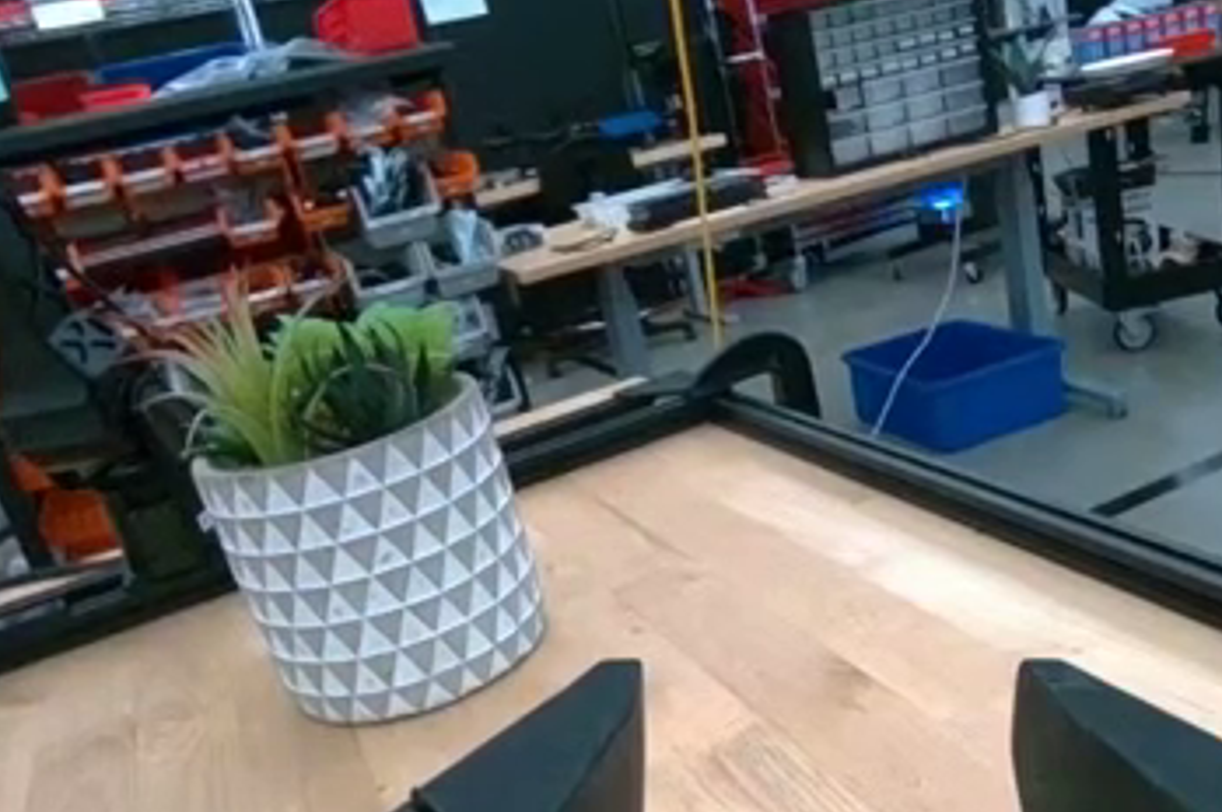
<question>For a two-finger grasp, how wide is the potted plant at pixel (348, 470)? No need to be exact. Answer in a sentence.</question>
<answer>The width of the potted plant at pixel (348, 470) is 12 cm.</answer>
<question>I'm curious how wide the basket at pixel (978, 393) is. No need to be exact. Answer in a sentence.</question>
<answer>The real width of the basket at pixel (978, 393) is roughly 53 cm.</answer>
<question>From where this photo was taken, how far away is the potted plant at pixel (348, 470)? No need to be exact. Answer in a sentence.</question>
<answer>The potted plant at pixel (348, 470) is at a depth of 45 cm.</answer>
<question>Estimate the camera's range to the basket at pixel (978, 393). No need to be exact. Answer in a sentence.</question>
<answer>From the viewpoint of this photo, the basket at pixel (978, 393) is 278 cm away.</answer>
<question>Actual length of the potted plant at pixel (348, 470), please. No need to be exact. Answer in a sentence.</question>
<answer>From one end to the other, the potted plant at pixel (348, 470) is roughly 18 cm.</answer>
